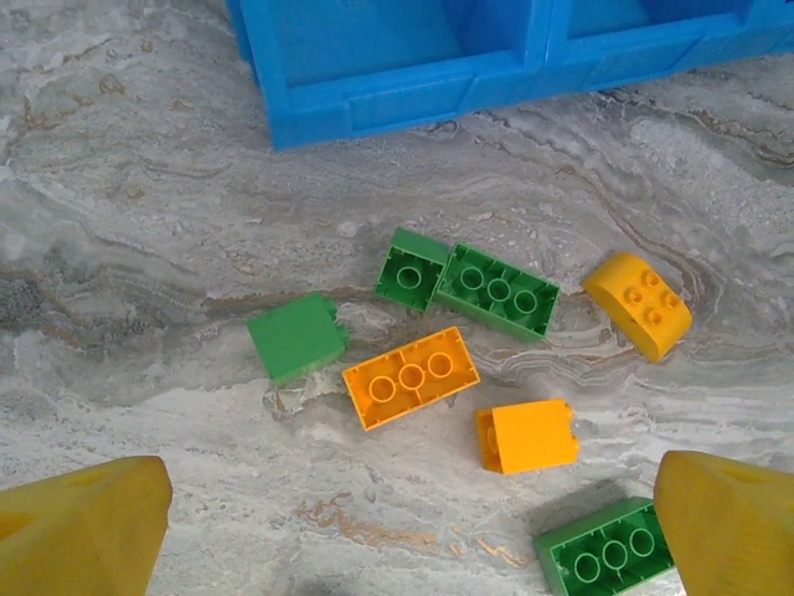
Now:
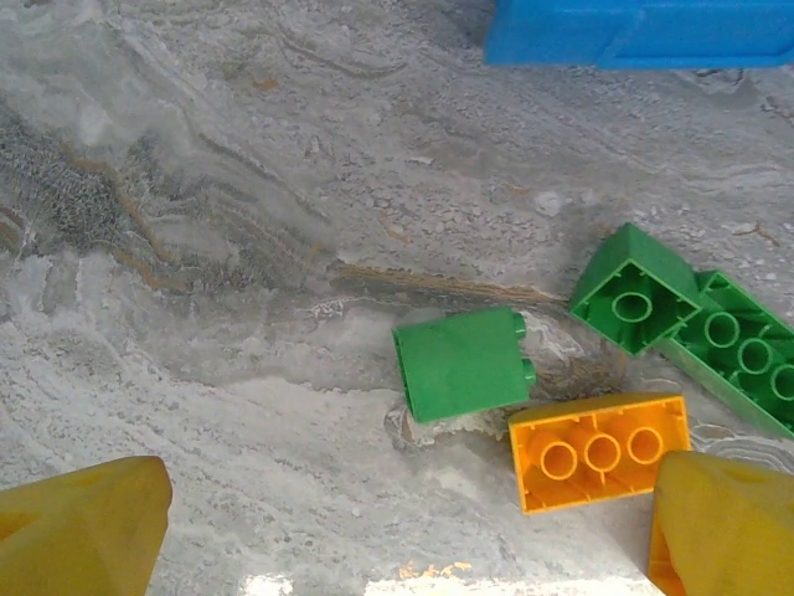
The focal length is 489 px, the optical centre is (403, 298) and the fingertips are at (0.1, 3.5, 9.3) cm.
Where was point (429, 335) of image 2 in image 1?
[268, 321]
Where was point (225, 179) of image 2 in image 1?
[117, 262]
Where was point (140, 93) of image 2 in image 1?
[47, 219]
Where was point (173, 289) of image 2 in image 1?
[89, 344]
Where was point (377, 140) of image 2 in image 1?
[221, 215]
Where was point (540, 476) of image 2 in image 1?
[371, 402]
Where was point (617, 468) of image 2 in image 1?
[424, 385]
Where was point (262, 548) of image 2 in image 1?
[187, 520]
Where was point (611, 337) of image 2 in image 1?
[406, 302]
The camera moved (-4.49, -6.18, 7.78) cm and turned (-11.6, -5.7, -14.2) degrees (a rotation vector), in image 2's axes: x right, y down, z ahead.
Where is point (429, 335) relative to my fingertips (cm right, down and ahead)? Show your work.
In image 1: (268, 321)
Lens distortion: small
With the camera's turn undone = (268, 321) rotated by (11.6, 5.7, 14.2) degrees = (328, 195)
Parallax in y = 195 - 335 = -140 px
Pixels from centre = 195 - 298 = -103 px
Depth = (focal length * move down - pixels from centre * move ahead) / parallax = (489 * (-6.18) - (-103) * 7.78) / (-140) = (-3022.02 - (-801.34)) / (-140) = -2220.68 / (-140) = 15.9 cm
Right of the camera = (x - centre x) * depth / focal length = (429 - 403) * 15.9 / 489 = 0.8 cm
Down from the camera = (y - centre y) * depth / focal length = (335 - 298) * 15.9 / 489 = 1.2 cm
From the fingertips = (right, down, depth) - fingertips = (0.8, 1.2, 15.9) - (0.1, 3.5, 9.3) = (0.7, -2.3, 6.6) cm
Would the fingertips close on that exact spot? no
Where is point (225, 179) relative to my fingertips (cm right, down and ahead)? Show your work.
In image 1: (117, 262)
Lens distortion: small
With the camera's turn undone = (117, 262) rotated by (11.6, 5.7, 14.2) degrees = (196, 101)
Parallax in y = 101 - 179 = -78 px
Pixels from centre = 101 - 298 = -197 px
Depth = (focal length * move down - pixels from centre * move ahead) / parallax = (489 * (-6.18) - (-197) * 7.78) / (-78) = (-3022.02 - (-1532.66)) / (-78) = -1489.36 / (-78) = 19.1 cm
Right of the camera = (x - centre x) * depth / focal length = (225 - 403) * 19.1 / 489 = -7.0 cm
Down from the camera = (y - centre y) * depth / focal length = (179 - 298) * 19.1 / 489 = -4.6 cm
From the fingertips = (right, down, depth) - fingertips = (-7.0, -4.6, 19.1) - (0.1, 3.5, 9.3) = (-7.1, -8.1, 9.8) cm
Would the fingertips close on that exact spot? no
